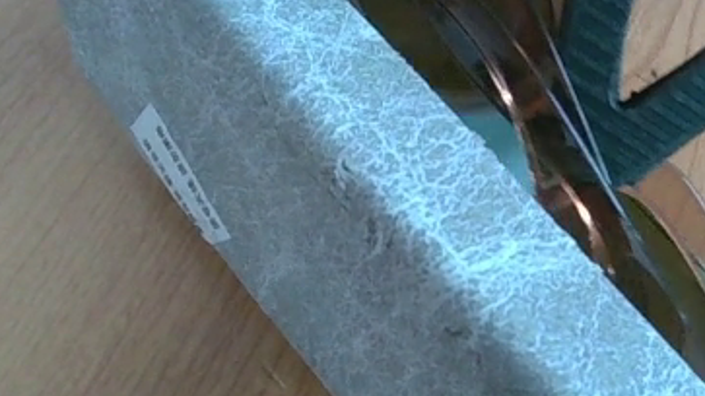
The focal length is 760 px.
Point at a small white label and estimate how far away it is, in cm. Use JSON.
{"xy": [181, 173], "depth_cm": 13.7}
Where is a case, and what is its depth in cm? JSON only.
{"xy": [379, 245], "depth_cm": 9.1}
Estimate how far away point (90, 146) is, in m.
0.170
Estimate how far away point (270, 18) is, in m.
0.091
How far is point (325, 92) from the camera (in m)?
0.089
